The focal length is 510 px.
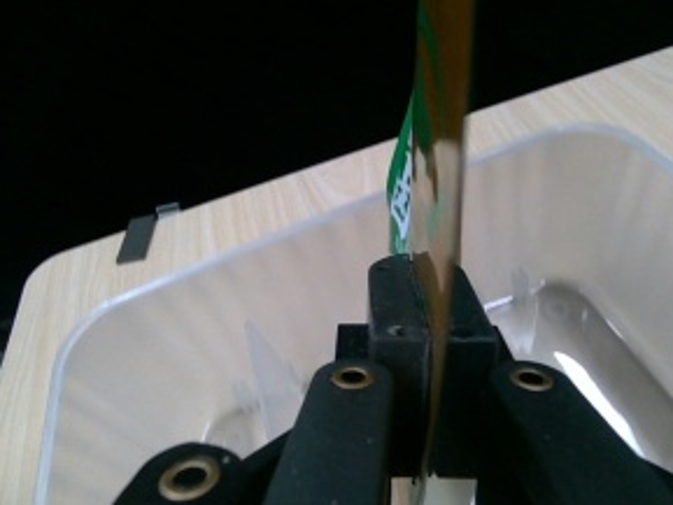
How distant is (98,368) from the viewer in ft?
0.641

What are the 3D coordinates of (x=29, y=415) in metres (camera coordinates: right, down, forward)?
(-0.174, 0.092, 0.292)

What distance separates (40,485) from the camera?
0.158 meters

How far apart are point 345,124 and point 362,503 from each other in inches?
30.67

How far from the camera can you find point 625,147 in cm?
19.4

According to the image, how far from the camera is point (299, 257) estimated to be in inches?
8.24

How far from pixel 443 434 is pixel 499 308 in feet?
0.640

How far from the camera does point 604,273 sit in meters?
0.239

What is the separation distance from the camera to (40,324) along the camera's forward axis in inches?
13.32

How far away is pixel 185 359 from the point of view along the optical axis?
224 millimetres

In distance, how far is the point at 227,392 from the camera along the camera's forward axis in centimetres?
24.6

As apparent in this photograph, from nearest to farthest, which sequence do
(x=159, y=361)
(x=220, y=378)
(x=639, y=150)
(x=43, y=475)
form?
(x=43, y=475) < (x=639, y=150) < (x=159, y=361) < (x=220, y=378)

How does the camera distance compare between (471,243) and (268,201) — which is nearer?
(471,243)

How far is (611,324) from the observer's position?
23.8 cm

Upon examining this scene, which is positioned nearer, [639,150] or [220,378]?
[639,150]

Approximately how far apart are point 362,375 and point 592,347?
0.660 feet

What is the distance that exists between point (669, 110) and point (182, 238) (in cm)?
34.8

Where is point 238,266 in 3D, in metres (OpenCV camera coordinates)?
(-0.039, 0.006, 0.204)

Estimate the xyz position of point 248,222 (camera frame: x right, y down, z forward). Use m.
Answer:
(-0.062, -0.021, 0.360)

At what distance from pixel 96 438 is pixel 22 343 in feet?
0.609

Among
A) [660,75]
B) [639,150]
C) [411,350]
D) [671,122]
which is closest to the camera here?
[411,350]

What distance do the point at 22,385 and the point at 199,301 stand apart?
17.6 centimetres

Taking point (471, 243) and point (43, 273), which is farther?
point (43, 273)
